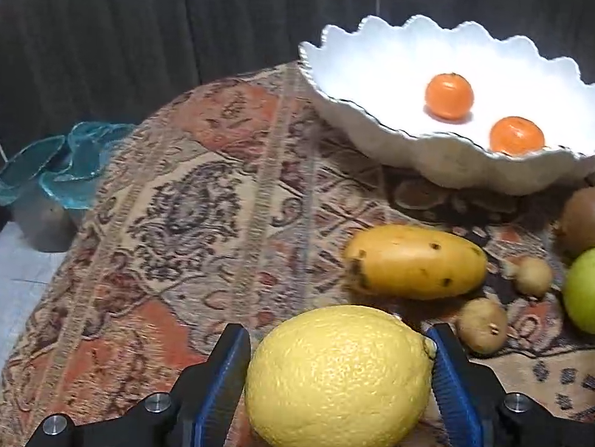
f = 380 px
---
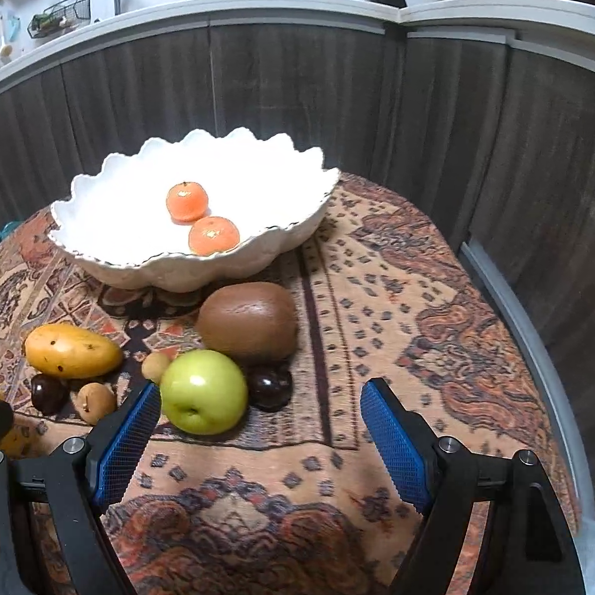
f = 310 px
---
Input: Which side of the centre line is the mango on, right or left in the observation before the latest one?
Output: Right
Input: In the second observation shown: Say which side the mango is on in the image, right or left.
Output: Left
